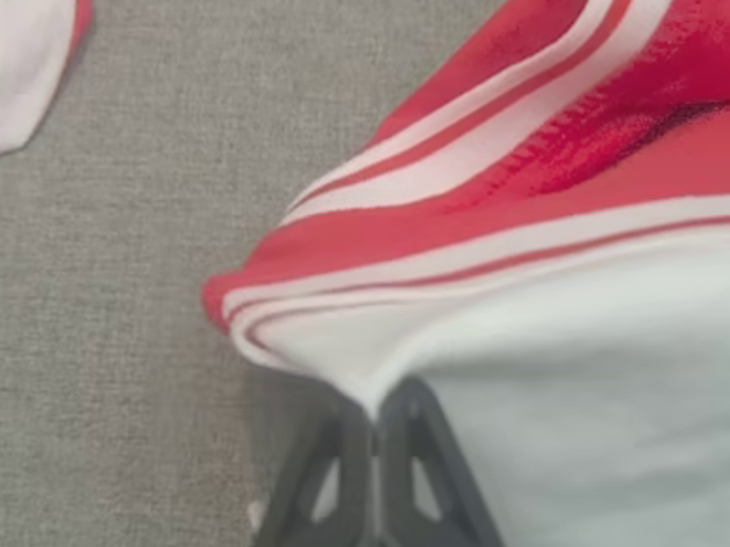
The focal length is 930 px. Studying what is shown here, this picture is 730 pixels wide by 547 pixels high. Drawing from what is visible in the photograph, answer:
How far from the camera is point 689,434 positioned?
0.142 meters

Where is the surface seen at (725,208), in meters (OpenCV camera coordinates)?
(0.055, -0.010, 0.142)

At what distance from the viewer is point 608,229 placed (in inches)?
5.51

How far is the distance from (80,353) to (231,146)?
2.35 inches

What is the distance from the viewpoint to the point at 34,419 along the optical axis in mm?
195

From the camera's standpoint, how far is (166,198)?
0.711 ft

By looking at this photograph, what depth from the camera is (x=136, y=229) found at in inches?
8.40

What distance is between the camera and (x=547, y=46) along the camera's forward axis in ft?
0.650

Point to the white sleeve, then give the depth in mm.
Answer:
(695, 440), 142 mm

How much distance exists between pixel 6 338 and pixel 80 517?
1.68 inches

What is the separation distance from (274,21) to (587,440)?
0.147 metres

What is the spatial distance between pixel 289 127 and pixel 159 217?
1.50 inches

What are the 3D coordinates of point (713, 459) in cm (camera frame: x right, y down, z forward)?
(5.5, 2.9, 14.5)

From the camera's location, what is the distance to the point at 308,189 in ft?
0.714

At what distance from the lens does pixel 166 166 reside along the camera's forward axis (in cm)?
22.1
